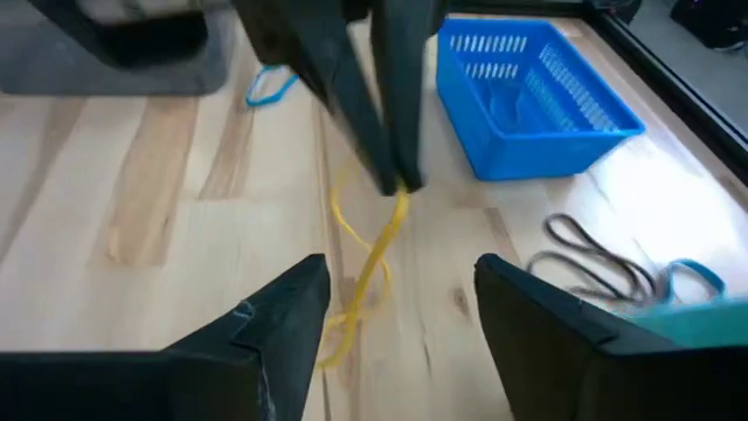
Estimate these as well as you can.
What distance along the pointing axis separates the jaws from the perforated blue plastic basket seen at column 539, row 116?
253 millimetres
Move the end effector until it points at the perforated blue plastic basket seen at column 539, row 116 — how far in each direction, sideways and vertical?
right 140 millimetres, up 14 millimetres
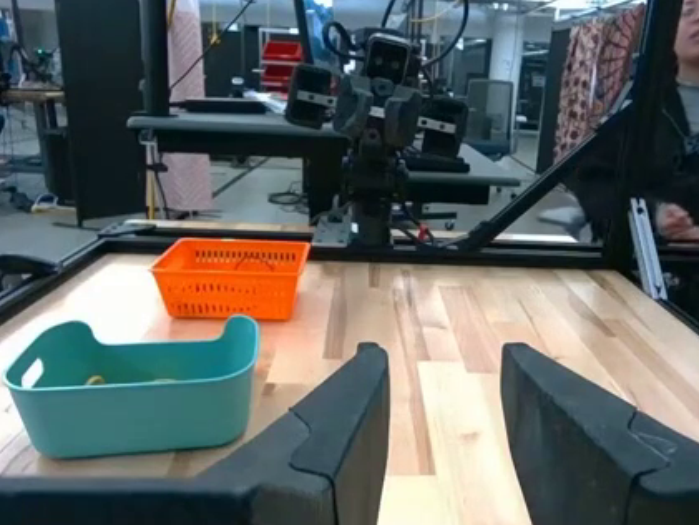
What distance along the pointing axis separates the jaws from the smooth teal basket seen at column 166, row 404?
188 millimetres
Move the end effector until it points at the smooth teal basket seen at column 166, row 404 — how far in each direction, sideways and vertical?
left 155 millimetres, down 136 millimetres
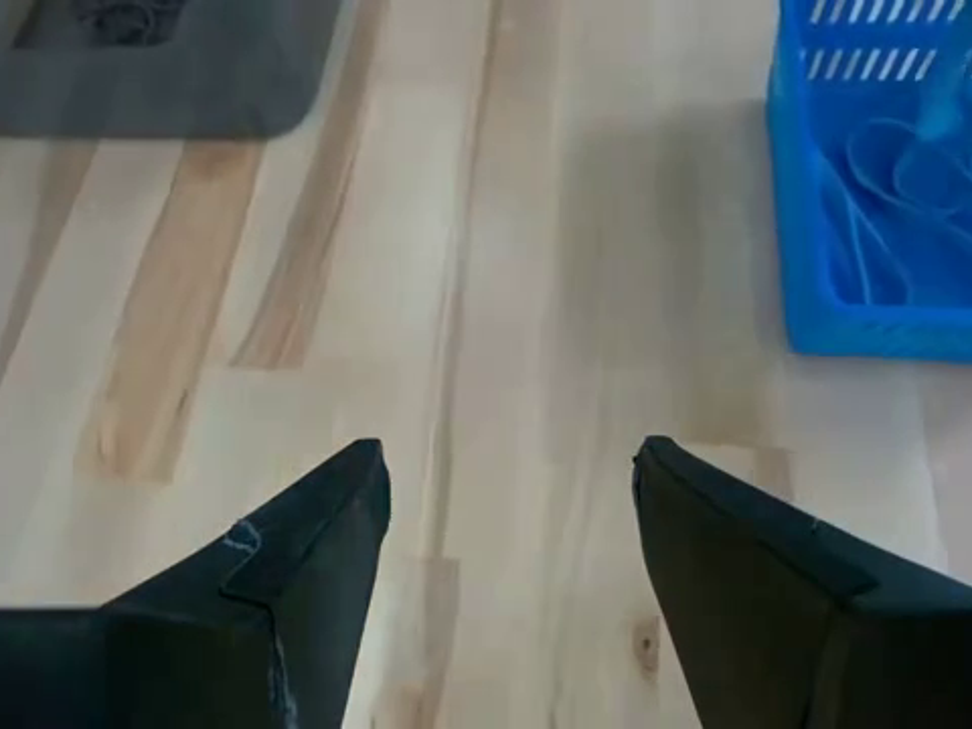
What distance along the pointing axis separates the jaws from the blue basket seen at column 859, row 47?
189 millimetres
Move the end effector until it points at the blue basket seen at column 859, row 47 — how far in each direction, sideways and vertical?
right 148 millimetres, up 81 millimetres
